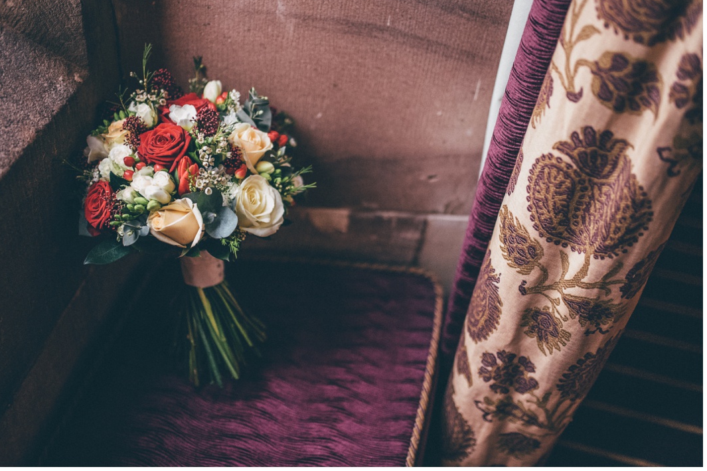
Width-wise, the bouquet of flowers at (192, 198) comes in at 23.1 cm.
The estimated width of the bouquet stem bundle at (214, 332) is 10.6 cm.
Lengthwise, the bouquet of flowers at (192, 198) comes in at around 34.6 cm.
From the viewpoint of this photo, the purple velvet cushion at (286, 393) is 68.5 cm away.
